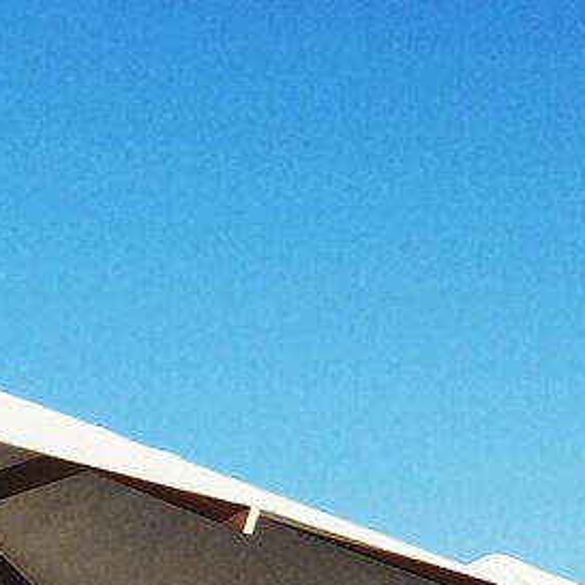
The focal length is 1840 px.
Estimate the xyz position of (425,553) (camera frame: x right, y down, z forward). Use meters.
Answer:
(0.27, 0.53, 3.71)

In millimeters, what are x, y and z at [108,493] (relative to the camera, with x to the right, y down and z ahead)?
(-450, 492, 4491)

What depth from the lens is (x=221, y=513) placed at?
3178 millimetres

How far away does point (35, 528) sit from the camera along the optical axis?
4664 mm

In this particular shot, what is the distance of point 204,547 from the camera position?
446 cm

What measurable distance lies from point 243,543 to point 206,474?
100cm

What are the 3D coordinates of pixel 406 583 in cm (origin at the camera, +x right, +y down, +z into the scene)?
(26, 68, 425)

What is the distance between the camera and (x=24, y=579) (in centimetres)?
489

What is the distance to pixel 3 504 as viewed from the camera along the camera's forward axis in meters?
4.63

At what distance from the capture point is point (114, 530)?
4.57m

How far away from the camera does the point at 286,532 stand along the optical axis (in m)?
4.23

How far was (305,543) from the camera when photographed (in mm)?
4241

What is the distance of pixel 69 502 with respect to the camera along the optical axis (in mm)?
4543

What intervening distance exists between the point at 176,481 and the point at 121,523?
1.44 m
